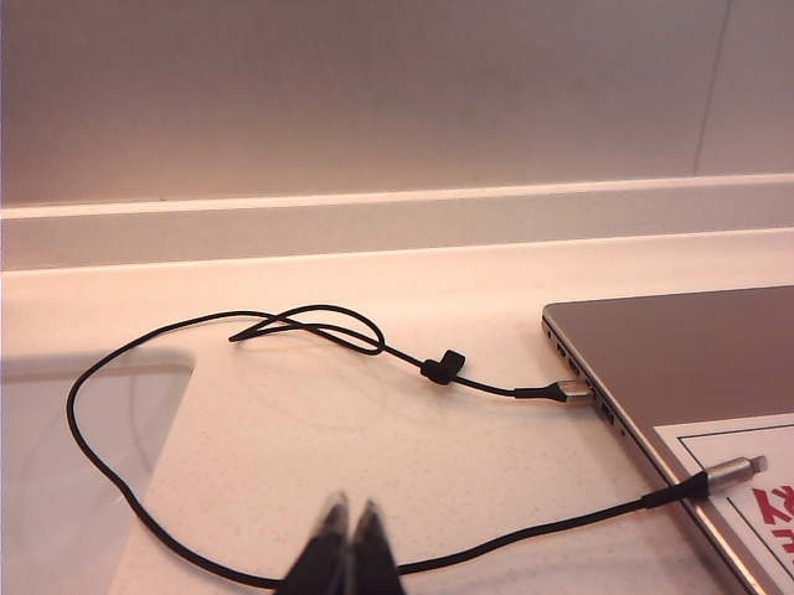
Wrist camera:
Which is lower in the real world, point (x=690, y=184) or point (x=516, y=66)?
Point (x=690, y=184) is lower.
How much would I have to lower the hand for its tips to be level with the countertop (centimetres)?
The drop is 11.7 centimetres.
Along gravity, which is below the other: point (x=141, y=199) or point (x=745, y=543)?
Point (x=745, y=543) is lower.
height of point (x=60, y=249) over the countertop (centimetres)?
It's 2.1 centimetres up.
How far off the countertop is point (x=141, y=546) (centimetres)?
It's 0.0 centimetres up.
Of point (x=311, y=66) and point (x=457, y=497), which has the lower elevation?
It's point (x=457, y=497).
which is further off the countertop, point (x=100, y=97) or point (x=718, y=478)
It's point (x=100, y=97).
